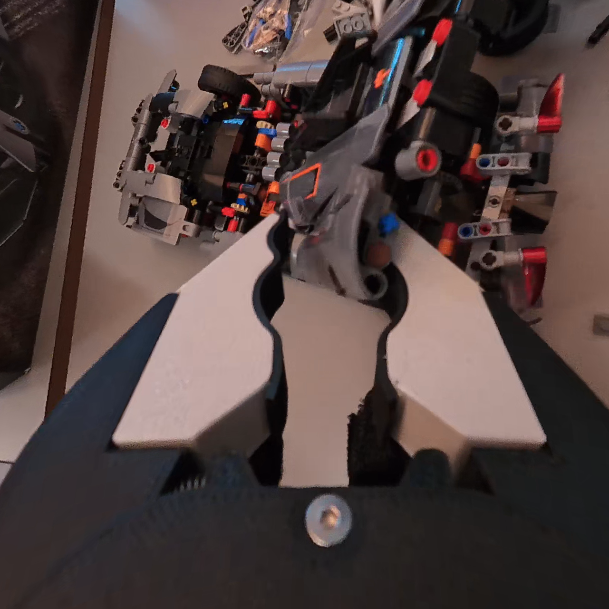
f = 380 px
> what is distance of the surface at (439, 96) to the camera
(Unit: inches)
Looks like 3.8 inches.
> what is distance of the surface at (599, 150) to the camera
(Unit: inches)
Looks like 6.9 inches.
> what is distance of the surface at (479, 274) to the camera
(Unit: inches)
Looks like 6.3 inches.
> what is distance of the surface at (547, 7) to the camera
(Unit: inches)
Looks like 6.9 inches.
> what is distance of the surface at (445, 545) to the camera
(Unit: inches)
Looks like 2.0 inches.
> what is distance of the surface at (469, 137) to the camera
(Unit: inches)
Looks like 4.2 inches.
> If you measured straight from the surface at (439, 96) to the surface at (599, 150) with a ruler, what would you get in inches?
The distance is about 5.6 inches.
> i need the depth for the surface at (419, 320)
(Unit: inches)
Somewhere near 3.3 inches.
